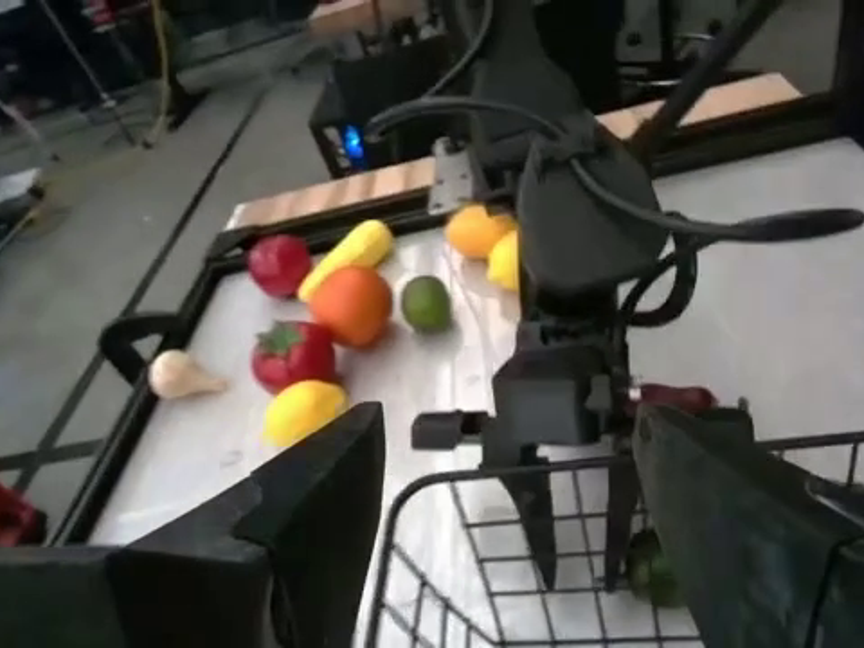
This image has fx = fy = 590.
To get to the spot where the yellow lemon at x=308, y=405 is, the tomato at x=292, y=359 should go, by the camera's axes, 0.8 in to the right, 1.4 in down and 1.1 in back.
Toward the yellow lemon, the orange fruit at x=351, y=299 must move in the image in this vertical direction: down.
